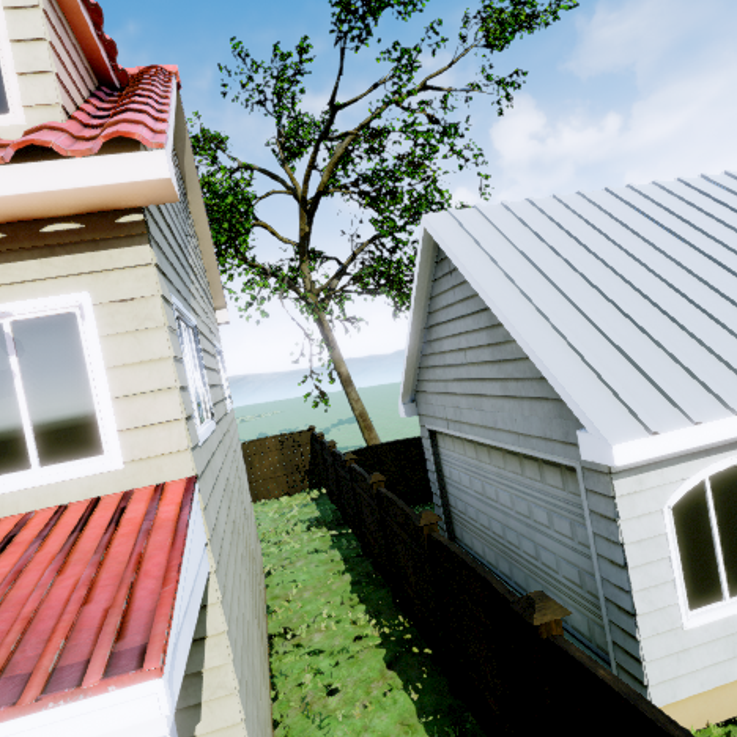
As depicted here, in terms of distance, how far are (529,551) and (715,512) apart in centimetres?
263

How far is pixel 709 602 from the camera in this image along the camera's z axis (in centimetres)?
553

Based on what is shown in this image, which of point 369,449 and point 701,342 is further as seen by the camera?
point 369,449

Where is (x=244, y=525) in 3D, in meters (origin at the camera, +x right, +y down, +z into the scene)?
(-2.06, 2.59, 8.19)

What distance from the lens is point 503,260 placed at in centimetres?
707

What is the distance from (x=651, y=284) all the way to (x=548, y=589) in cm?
438

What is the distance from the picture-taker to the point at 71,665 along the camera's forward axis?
2096 mm

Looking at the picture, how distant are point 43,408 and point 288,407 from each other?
7588cm

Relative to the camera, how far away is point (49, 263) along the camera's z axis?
3.77m

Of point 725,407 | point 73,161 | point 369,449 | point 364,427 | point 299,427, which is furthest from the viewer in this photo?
point 299,427

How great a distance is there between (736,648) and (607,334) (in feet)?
11.9

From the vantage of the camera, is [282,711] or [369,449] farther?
[369,449]

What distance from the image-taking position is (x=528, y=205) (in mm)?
8343

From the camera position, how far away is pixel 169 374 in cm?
394

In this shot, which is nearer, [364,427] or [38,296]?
[38,296]

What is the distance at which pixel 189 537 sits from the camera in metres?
3.17

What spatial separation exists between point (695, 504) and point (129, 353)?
583 cm

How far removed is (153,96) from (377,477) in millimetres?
6773

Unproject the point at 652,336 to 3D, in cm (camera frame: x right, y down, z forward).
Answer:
(319, -36, 582)

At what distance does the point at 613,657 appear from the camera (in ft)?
18.8

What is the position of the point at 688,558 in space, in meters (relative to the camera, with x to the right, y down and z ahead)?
(3.40, 2.03, 5.49)

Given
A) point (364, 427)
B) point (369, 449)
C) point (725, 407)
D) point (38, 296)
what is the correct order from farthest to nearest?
point (364, 427) → point (369, 449) → point (725, 407) → point (38, 296)

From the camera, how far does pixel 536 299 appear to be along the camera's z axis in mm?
6308
